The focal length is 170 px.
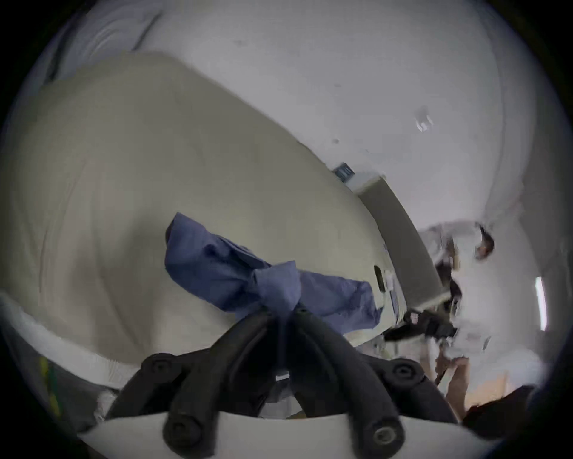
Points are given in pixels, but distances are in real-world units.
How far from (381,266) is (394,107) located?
117.9 centimetres

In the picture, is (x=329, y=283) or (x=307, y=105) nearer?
(x=329, y=283)

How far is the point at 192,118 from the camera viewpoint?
358 mm

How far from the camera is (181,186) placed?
0.255 metres

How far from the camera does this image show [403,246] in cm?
104.0

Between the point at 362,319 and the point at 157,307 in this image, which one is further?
the point at 362,319

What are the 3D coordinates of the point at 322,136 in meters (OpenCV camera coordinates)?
(0.261, -0.693, 1.110)

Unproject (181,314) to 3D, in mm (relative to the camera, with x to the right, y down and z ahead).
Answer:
(-135, 107, 171)

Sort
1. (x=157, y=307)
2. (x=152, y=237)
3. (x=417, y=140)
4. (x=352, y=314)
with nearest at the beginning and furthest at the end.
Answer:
(x=157, y=307), (x=152, y=237), (x=352, y=314), (x=417, y=140)

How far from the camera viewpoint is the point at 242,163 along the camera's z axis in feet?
1.385

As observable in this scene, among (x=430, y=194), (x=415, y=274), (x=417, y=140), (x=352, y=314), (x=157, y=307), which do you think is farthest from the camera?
(x=430, y=194)

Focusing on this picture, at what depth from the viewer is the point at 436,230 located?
3.136 ft

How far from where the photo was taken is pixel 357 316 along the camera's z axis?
381 mm

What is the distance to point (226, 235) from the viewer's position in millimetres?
282

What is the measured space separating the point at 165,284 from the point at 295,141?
1101mm

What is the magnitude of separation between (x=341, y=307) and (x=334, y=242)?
26.1cm

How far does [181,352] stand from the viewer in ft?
0.480

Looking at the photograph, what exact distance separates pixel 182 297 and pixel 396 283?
46.14 inches

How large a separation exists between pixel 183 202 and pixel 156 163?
0.319 ft

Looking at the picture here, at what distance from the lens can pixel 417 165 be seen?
1350 mm

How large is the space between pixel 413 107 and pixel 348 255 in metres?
1.357

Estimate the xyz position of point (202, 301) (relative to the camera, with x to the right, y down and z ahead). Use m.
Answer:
(-0.115, 0.097, 0.201)

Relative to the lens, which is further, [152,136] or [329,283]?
[329,283]
